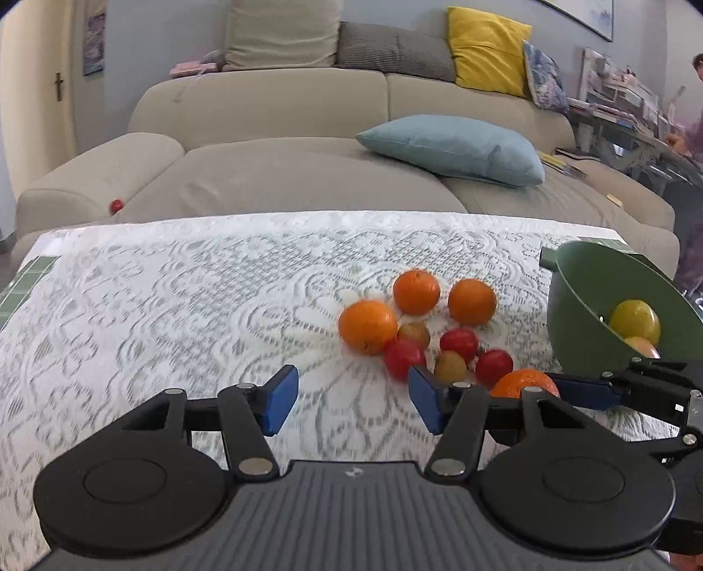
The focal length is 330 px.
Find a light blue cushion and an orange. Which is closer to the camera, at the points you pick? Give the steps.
Light blue cushion: at (447, 145), depth ≈ 67.1 cm
Orange: at (367, 324), depth ≈ 24.0 cm
Compare the depths: 24.0 < 67.1
Closer to the camera: orange
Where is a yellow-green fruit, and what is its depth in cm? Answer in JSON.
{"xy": [633, 318], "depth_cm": 23.7}
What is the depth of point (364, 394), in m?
0.230
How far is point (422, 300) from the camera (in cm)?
29.0
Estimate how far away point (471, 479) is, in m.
0.054
